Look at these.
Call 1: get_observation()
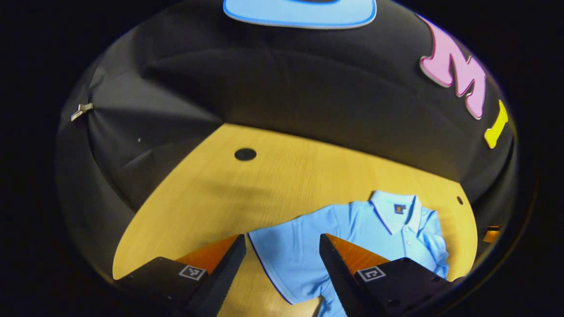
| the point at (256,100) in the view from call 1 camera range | 0.33 m |
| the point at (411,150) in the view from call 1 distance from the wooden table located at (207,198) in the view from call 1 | 0.55 m |
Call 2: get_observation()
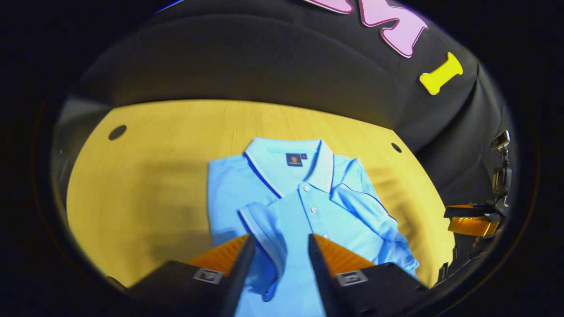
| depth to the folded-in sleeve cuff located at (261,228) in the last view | 0.17 m |
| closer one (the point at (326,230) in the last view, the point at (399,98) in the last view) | The point at (326,230) in the last view |
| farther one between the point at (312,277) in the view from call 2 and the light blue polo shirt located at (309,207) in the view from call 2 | The light blue polo shirt located at (309,207) in the view from call 2 |
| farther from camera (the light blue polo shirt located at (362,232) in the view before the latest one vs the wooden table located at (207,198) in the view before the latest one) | The wooden table |
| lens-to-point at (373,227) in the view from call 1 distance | 0.23 m |
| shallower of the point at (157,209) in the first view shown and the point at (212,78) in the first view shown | The point at (157,209) in the first view shown |
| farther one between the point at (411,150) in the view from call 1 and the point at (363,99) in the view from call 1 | The point at (411,150) in the view from call 1 |
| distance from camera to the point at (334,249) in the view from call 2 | 0.10 m |
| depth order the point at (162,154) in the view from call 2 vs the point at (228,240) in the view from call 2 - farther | The point at (162,154) in the view from call 2 |
